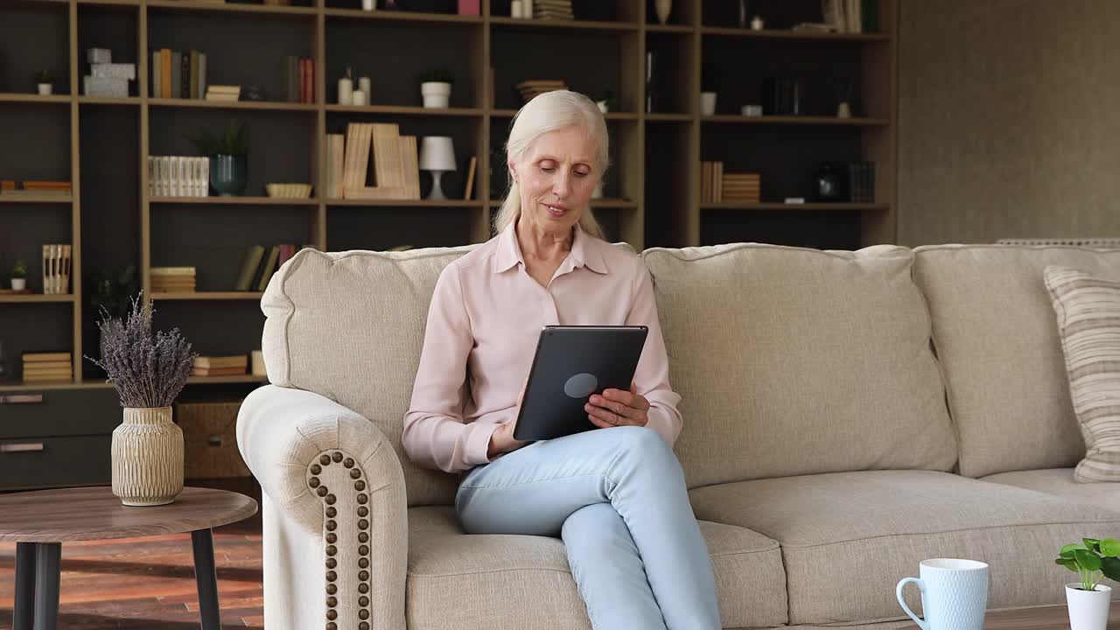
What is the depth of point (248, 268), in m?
5.438
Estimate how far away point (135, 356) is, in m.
2.170
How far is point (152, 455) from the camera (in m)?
2.127
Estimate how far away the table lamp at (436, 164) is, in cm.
555.9
